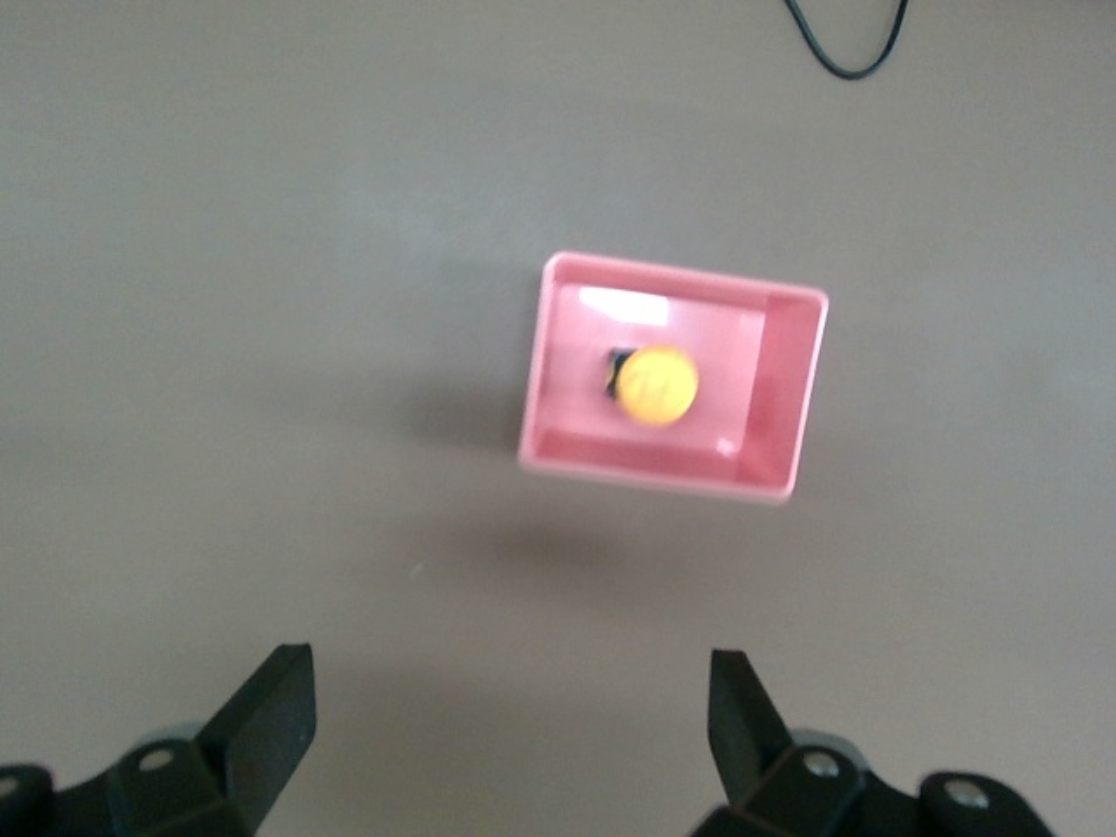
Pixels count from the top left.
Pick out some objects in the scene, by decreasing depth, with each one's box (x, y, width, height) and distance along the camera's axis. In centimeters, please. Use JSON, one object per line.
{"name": "pink plastic bin", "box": [520, 253, 308, 249], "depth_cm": 41.7}
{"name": "yellow round object", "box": [616, 345, 83, 80], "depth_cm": 32.8}

